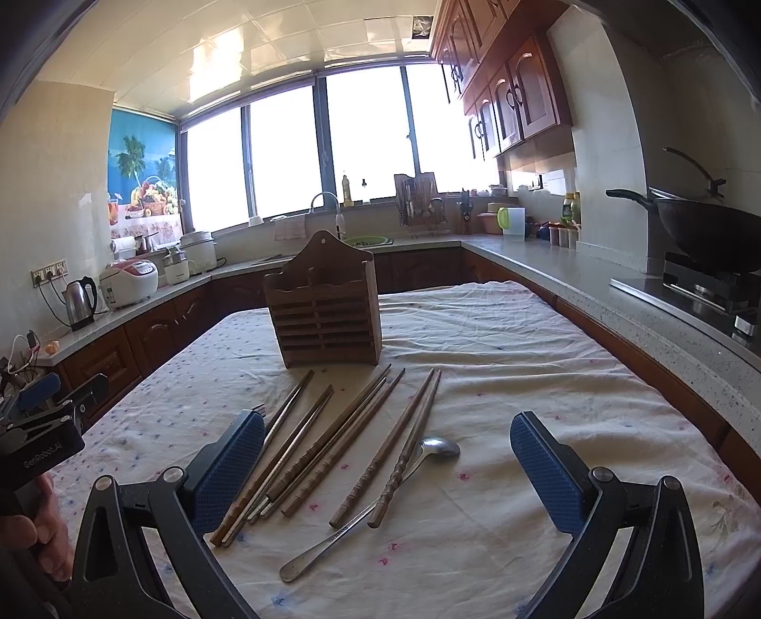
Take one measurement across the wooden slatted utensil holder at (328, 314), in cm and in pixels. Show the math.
Physical size ≈ 19.3 cm
Opposite edges: (315, 232), (327, 363)
Apparent size = √((327 - 315)² + (363 - 232)²) = 132 px
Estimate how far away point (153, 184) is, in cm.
154.2
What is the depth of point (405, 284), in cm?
147.9
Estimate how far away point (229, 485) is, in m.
0.070
